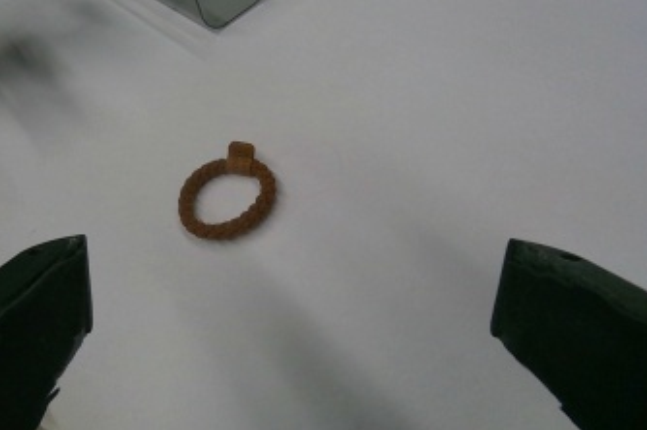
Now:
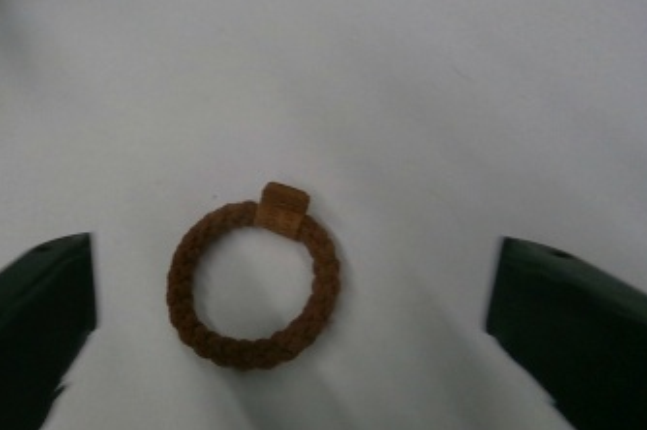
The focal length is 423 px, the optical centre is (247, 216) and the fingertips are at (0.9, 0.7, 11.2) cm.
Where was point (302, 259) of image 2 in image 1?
[256, 185]
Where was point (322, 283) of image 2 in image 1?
[265, 193]
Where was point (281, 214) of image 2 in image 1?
[240, 159]
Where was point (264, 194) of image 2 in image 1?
[229, 150]
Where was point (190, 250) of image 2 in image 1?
[190, 187]
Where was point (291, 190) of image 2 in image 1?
[243, 144]
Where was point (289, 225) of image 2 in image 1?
[245, 165]
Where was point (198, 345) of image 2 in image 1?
[197, 228]
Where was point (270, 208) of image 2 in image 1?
[233, 157]
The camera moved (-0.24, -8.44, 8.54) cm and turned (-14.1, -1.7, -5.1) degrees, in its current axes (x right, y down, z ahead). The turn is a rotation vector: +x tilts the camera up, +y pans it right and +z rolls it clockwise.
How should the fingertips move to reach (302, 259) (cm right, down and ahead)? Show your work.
Same point in image 1: (256, 185)
Lens distortion: small
With the camera's turn undone = (256, 185) rotated by (14.1, 1.7, 5.1) degrees = (277, 78)
Parallax in y = 78 − 259 = -181 px
Pixels from centre = 78 − 216 = -138 px
Depth = (focal length × move down − pixels from centre × move ahead) ÷ parallax = (423 × (-8.44) − (-138) × 8.54) ÷ (-181) = (-3570.12 − (-1178.52)) ÷ (-181) = -2391.6 ÷ (-181) = 13.2 cm
Right of the camera = (x − centre x) × depth ÷ focal length = (302 − 247) × 13.2 ÷ 423 = 1.7 cm
Down from the camera = (y − centre y) × depth ÷ focal length = (259 − 216) × 13.2 ÷ 423 = 1.3 cm
Offset = (right, down, depth) − fingertips = (1.7, 1.3, 13.2) − (0.9, 0.7, 11.2) = (0.8, 0.6, 2.0) cm
Would closing now pinch that exact spot? no
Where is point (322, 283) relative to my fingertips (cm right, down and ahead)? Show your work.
Same point in image 1: (265, 193)
Lens distortion: small
With the camera's turn undone = (265, 193) rotated by (14.1, 1.7, 5.1) degrees = (286, 87)
Parallax in y = 87 − 283 = -196 px
Pixels from centre = 87 − 216 = -129 px
Depth = (focal length × move down − pixels from centre × move ahead) ÷ parallax = (423 × (-8.44) − (-129) × 8.54) ÷ (-196) = (-3570.12 − (-1101.66)) ÷ (-196) = -2468.46 ÷ (-196) = 12.6 cm
Right of the camera = (x − centre x) × depth ÷ focal length = (322 − 247) × 12.6 ÷ 423 = 2.2 cm
Down from the camera = (y − centre y) × depth ÷ focal length = (283 − 216) × 12.6 ÷ 423 = 2.0 cm
Offset = (right, down, depth) − fingertips = (2.2, 2.0, 12.6) − (0.9, 0.7, 11.2) = (1.3, 1.3, 1.4) cm
Would closing now pinch that exact spot? maybe
